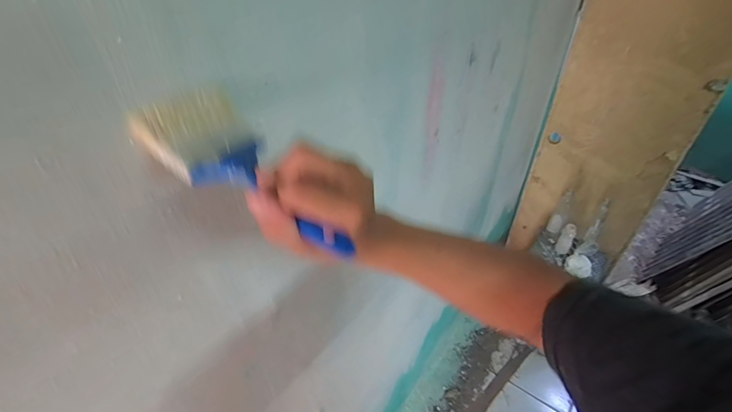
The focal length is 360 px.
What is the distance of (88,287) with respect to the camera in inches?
11.48

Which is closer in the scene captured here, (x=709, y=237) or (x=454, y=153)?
(x=454, y=153)

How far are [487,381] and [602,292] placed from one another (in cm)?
141.7

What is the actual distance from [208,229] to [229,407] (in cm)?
29.3

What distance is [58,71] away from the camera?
0.744ft

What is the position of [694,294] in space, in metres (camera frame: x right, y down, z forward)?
(1.529, 0.410, 1.667)

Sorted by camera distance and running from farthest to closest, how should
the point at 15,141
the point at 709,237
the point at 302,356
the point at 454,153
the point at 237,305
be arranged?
the point at 709,237, the point at 454,153, the point at 302,356, the point at 237,305, the point at 15,141

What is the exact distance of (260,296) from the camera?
1.529ft

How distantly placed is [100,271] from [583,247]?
1572 mm

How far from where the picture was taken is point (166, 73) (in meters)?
0.28

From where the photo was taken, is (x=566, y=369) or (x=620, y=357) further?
(x=566, y=369)

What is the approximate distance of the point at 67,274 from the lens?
27.5 cm

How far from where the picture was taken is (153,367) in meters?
0.37

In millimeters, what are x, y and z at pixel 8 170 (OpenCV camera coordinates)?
(-224, -22, 225)

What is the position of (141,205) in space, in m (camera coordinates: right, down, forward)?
(-0.189, -0.001, 0.301)

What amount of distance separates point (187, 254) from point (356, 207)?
0.673 feet

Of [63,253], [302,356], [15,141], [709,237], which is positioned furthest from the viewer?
[709,237]

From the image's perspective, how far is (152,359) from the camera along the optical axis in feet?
1.21

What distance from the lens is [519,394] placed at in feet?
4.89

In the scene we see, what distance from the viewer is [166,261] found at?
342mm

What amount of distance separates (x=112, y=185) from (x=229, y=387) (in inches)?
13.09

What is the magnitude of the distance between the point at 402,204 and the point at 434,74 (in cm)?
24.9

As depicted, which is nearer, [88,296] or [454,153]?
[88,296]
